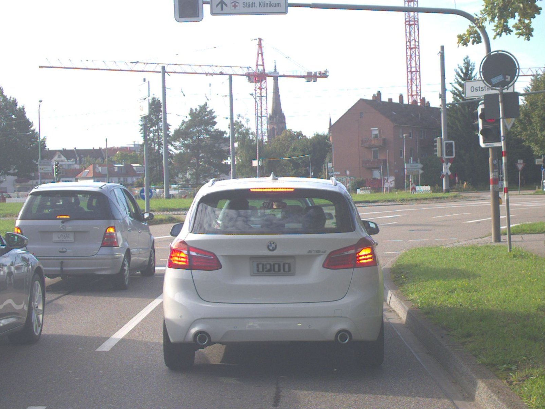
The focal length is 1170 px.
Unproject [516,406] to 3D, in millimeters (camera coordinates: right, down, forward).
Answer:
(1515, 1242, 7226)

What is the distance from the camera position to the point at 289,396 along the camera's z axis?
27.8ft

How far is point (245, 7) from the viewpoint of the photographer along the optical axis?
26.4 m

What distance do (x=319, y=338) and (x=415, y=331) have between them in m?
3.66

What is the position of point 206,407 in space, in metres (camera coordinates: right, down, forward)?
(-0.46, 1.41, 8.19)

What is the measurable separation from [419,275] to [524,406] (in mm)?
9511

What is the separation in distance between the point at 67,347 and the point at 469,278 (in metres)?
6.36

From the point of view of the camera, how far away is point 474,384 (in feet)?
27.4

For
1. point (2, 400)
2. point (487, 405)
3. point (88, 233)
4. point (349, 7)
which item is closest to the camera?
point (487, 405)

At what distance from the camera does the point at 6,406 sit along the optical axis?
8161mm

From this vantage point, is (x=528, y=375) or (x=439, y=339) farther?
(x=439, y=339)

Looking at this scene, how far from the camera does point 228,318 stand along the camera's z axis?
880cm

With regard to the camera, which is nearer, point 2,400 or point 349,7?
point 2,400

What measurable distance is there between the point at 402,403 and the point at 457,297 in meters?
5.48

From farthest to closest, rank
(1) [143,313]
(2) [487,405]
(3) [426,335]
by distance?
1. (1) [143,313]
2. (3) [426,335]
3. (2) [487,405]

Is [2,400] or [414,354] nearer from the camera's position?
[2,400]

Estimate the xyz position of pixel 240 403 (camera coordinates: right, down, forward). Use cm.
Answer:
(-22, 137, 813)

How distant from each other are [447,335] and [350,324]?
2.02m

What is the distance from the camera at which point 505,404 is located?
23.7ft

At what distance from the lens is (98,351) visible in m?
10.8

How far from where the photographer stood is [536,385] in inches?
304

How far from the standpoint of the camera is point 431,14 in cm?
2658

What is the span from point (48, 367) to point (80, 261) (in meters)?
6.51
